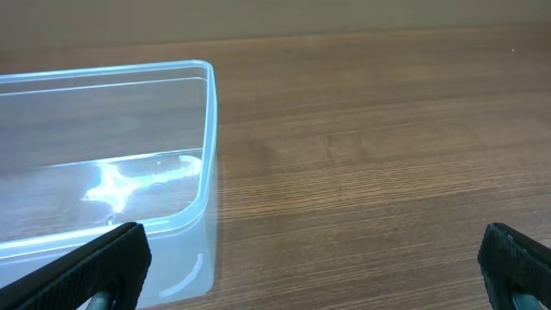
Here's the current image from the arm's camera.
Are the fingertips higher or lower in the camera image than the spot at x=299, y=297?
Higher
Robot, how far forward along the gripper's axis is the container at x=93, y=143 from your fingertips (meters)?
About 0.25 m
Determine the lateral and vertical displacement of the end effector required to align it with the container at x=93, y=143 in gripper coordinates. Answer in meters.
0.24 m to the left and 0.12 m down
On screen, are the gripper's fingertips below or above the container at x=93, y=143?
Below
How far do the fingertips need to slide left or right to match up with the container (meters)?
0.24 m to the left
